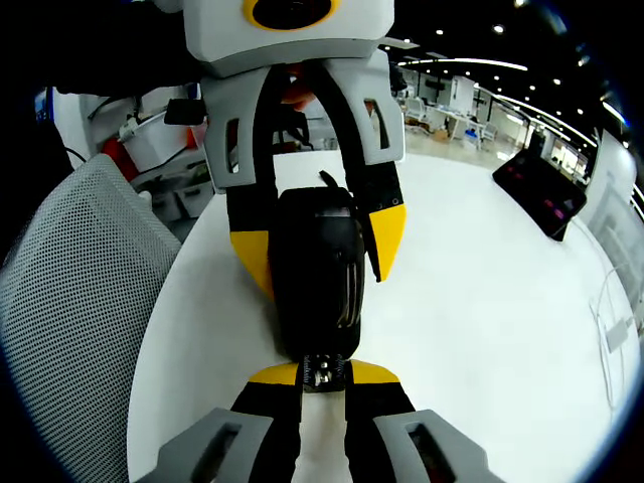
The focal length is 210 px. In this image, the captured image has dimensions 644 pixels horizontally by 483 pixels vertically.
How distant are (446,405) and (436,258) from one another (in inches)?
5.75

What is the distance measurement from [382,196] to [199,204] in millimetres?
1503

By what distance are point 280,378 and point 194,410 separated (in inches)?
3.51

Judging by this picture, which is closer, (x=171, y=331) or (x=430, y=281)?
(x=171, y=331)

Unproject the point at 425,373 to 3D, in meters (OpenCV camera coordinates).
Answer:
(0.070, 0.083, 0.120)

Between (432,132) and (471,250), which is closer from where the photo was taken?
(471,250)

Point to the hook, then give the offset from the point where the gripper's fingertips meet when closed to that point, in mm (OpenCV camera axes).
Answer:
[322,371], offset (-5, 5, -17)

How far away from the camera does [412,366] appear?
4.92 inches

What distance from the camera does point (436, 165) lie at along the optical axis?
39.6 cm

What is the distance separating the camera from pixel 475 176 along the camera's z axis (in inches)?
14.50

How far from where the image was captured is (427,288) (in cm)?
17.5

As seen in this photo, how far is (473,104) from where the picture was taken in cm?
300.4

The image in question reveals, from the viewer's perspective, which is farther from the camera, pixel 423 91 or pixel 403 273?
pixel 423 91

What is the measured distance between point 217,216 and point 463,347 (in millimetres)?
322

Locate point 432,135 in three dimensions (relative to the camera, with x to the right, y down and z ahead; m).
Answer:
(1.853, -2.045, 2.910)

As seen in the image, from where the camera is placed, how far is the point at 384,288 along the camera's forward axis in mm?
180

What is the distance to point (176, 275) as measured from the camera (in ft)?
0.621

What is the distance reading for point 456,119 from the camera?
2.595 meters
